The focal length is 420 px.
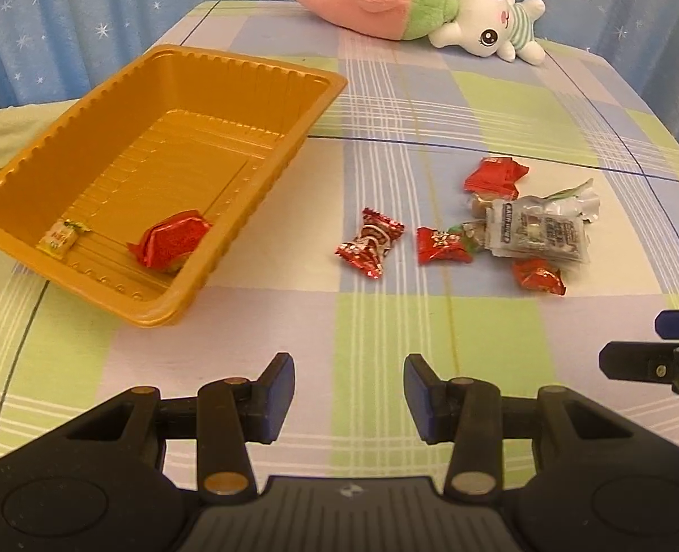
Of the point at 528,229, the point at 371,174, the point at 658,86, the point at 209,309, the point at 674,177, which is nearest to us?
the point at 209,309

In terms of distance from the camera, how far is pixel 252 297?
0.279 metres

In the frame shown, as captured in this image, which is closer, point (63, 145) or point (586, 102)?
point (63, 145)

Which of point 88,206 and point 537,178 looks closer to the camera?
point 88,206

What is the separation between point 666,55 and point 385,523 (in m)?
1.161

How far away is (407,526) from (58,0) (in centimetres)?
109.9

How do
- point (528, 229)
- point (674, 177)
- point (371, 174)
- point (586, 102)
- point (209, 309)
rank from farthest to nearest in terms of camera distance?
point (586, 102), point (674, 177), point (371, 174), point (528, 229), point (209, 309)

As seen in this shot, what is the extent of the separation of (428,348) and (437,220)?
11.7 cm

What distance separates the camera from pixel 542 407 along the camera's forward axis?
8.3 centimetres

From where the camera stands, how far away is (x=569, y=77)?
21.62 inches

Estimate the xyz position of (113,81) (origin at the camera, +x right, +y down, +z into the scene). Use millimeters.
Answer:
(-213, -179, 324)

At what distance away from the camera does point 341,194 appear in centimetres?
34.4

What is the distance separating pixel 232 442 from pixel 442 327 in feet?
0.725

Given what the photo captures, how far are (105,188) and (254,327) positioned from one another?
7.81 inches

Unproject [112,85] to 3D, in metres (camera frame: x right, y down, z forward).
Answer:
(-0.213, -0.175, 0.323)

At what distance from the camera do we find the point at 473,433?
2.94 inches

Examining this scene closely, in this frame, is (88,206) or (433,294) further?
(88,206)

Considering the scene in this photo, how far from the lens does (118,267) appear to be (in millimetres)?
282

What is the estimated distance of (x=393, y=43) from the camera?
53.6 centimetres

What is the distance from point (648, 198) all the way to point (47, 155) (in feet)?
2.000

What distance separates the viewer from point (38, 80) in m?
0.793

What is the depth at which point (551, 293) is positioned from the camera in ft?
0.979

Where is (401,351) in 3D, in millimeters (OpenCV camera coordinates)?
(39, 48, 264)
